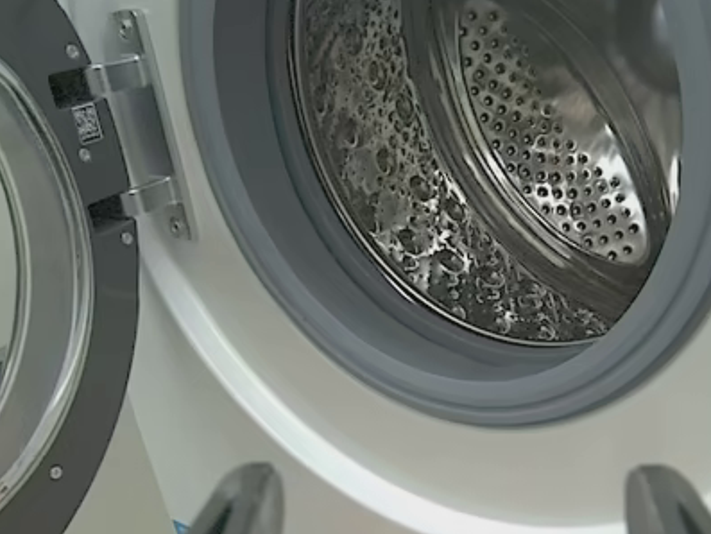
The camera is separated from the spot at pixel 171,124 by 57.5 cm.
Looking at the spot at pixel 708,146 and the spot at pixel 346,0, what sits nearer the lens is the spot at pixel 708,146.
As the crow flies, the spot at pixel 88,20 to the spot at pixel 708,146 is 37.0 cm.
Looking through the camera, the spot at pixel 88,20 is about 57.0 cm away.
